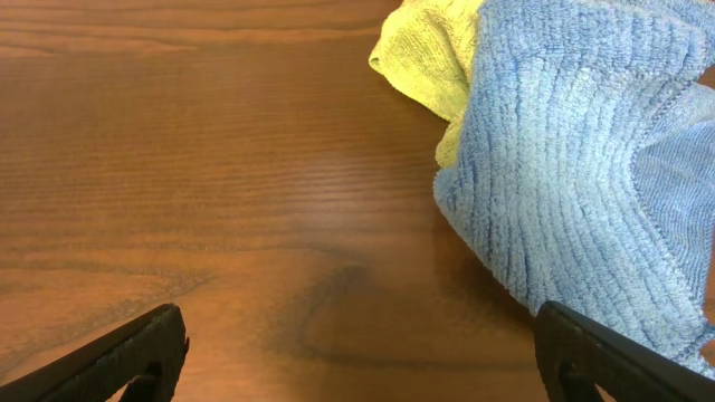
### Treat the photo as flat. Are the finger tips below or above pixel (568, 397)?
above

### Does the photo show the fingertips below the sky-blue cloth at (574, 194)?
yes

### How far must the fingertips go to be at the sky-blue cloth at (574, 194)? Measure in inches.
5.7

